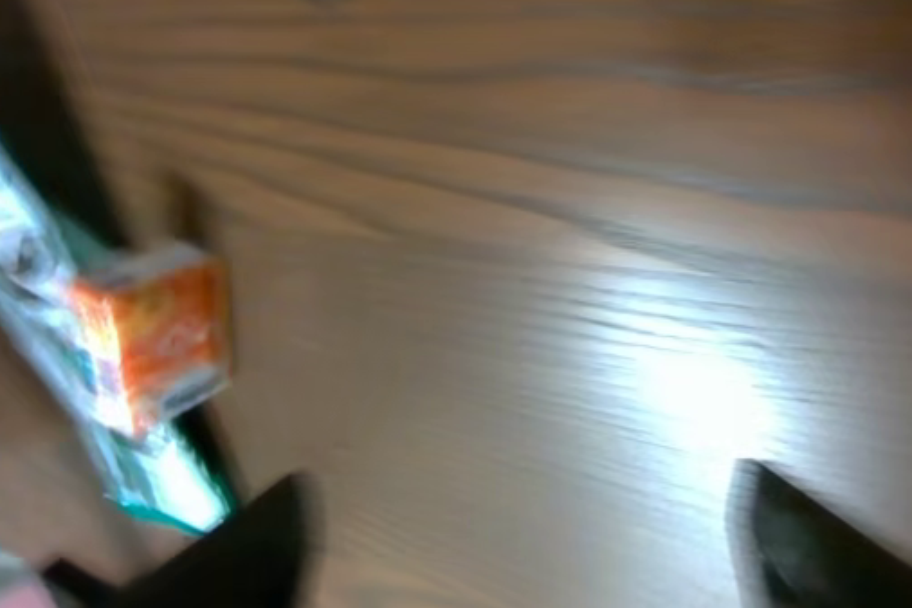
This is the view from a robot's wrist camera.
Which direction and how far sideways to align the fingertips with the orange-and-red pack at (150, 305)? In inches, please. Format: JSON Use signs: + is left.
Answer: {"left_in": 6}
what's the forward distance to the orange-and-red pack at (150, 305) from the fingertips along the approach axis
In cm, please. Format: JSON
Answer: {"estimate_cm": 14}
